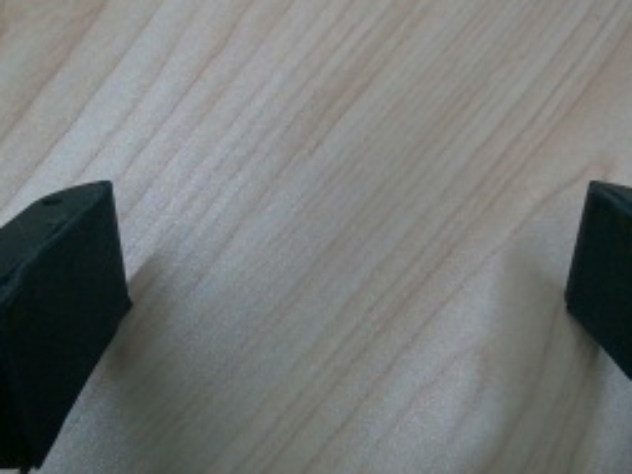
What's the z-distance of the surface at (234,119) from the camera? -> ~4.5 inches
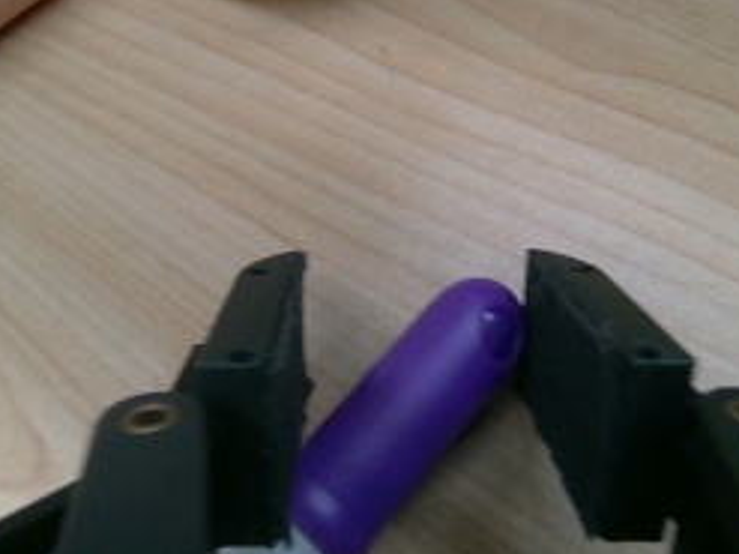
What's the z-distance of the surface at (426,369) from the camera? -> ~3.3 inches
